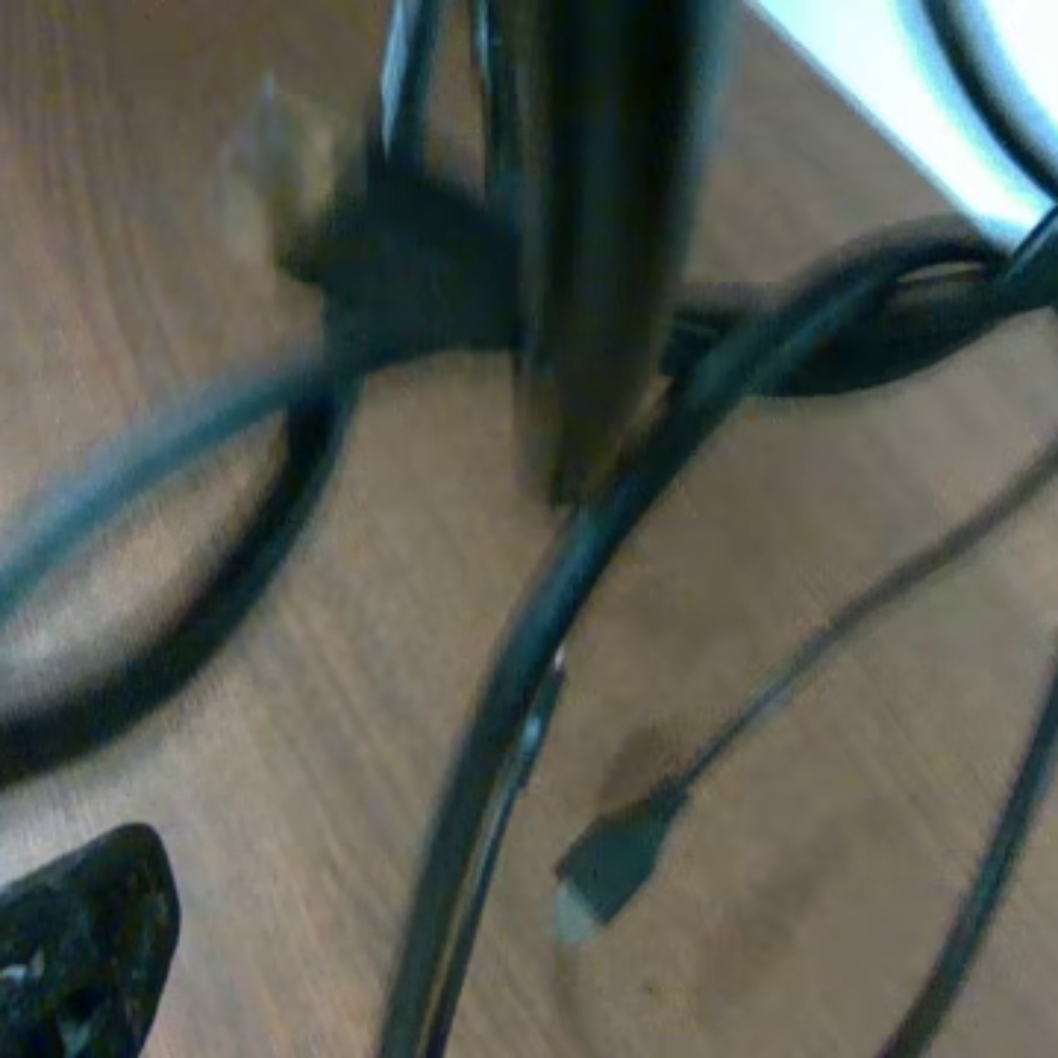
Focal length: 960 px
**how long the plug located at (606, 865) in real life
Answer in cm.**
5.8 centimetres

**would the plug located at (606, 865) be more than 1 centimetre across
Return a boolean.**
true

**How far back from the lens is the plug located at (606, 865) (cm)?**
30.3 centimetres

